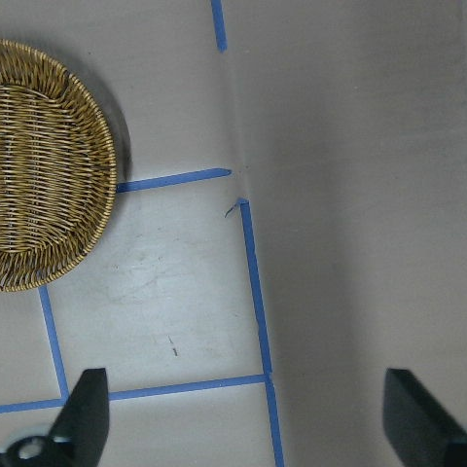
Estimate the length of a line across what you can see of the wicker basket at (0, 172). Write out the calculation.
Real size: about 24.3 cm
Edge pixels: (0, 40), (0, 290)
Size in pixels = 290 - 40 = 250 px
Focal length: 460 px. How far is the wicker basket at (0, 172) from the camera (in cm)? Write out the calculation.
Depth = focal length * real size / size in pixels = 460 * 24.3 / 250 = 44.7 cm
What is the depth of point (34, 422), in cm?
52.8
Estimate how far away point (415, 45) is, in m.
0.444
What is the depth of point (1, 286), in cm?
46.5
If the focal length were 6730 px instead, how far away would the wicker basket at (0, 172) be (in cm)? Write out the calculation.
Depth = focal length * real size / size in pixels = 6730 * 24.3 / 250 = 654.2 cm
